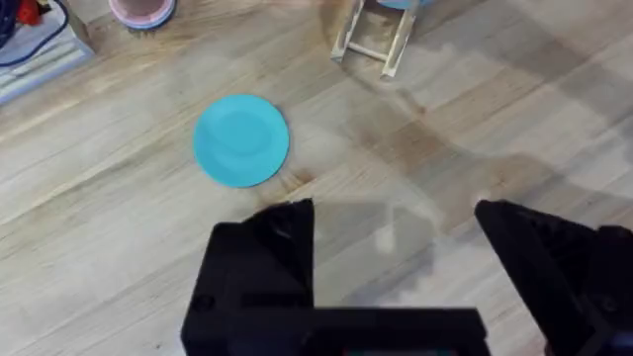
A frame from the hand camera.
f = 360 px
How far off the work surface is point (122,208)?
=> 0 mm
